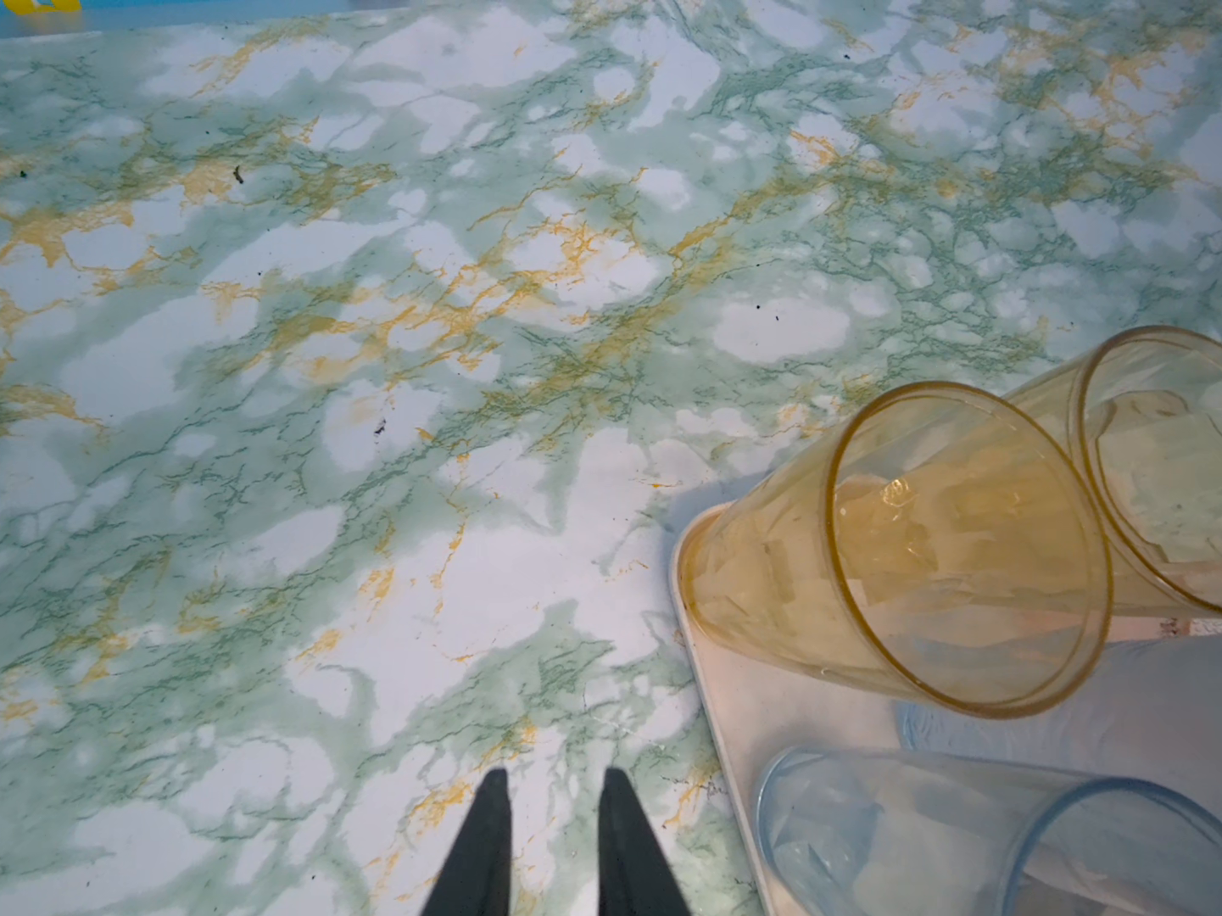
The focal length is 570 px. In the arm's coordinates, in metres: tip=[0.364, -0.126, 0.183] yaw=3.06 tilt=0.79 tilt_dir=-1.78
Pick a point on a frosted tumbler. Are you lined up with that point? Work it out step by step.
Frosted tumbler: pixel (1203, 715)
Spot straight below the gripper: (497, 718)
Gap right in the picture ≈ 0.186 m
Gap up in the picture ≈ 0.006 m
Picture right, in the arm's axes = (cos(yaw), sin(yaw)) = (cos(3.06), sin(3.06)) = (-0.997, 0.082)
Picture up, in the arm's axes = (-sin(yaw), cos(yaw)) = (-0.082, -0.997)
Move = gap right * picture right + gap up * picture up = 0.186 * (-0.997, 0.082) + 0.006 * (-0.082, -0.997) = (-0.186, 0.009) m
New position = tip + move = (0.364, -0.126) + (-0.186, 0.009) = (0.178, -0.117) m
Distance to move = sqrt((-0.186)^2 + 0.009^2) = 0.186 m
Lined up (within 0.02 m)? 0.186 >= 0.02, so no
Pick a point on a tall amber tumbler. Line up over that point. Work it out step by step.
Tall amber tumbler: pixel (960, 532)
Spot straight below the gripper: (497, 718)
Gap right in the picture ≈ 0.151 m
Gap up in the picture ≈ 0.060 m
Picture right, in the arm's axes = (cos(yaw), sin(yaw)) = (cos(3.06), sin(3.06)) = (-0.997, 0.082)
Picture up, in the arm's axes = (-sin(yaw), cos(yaw)) = (-0.082, -0.997)
Move = gap right * picture right + gap up * picture up = 0.151 * (-0.997, 0.082) + 0.060 * (-0.082, -0.997) = (-0.155, -0.047) m
New position = tip + move = (0.364, -0.126) + (-0.155, -0.047) = (0.209, -0.173) m
Distance to move = sqrt((-0.155)^2 + (-0.047)^2) = 0.162 m
Lined up before moving (within 0.02 m)? 0.162 >= 0.02, so no
